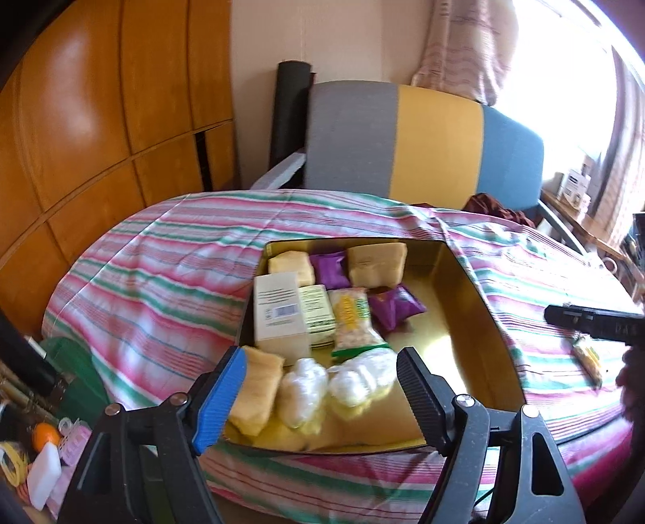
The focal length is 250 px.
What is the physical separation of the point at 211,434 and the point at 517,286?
0.486 meters

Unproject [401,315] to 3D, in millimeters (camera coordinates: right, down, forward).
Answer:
(97, 40, 285)

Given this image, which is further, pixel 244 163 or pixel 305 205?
pixel 244 163

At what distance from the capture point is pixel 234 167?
1.244m

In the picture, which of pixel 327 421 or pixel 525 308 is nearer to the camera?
pixel 327 421

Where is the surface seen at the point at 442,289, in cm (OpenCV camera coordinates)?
(18.3, 1.1, 34.0)

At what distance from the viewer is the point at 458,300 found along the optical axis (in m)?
0.309

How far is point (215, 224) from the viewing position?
493mm

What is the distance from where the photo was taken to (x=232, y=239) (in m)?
0.444

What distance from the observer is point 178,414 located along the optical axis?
0.064 m

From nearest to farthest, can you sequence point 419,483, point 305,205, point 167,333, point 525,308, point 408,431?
point 419,483, point 408,431, point 167,333, point 525,308, point 305,205

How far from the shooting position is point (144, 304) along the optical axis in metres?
0.305

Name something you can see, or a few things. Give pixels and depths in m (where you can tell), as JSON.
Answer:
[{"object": "white carton", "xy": [280, 315], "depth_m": 0.241}, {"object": "green-yellow packet", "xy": [353, 323], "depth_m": 0.266}, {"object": "orange ball", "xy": [44, 435]}, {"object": "gold open box", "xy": [464, 306], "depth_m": 0.292}]

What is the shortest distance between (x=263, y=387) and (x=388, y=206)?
476 millimetres

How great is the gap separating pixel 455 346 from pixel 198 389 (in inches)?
11.28

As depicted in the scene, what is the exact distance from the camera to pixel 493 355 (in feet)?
0.727

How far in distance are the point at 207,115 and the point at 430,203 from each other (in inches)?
43.85

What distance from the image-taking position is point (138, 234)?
0.483m
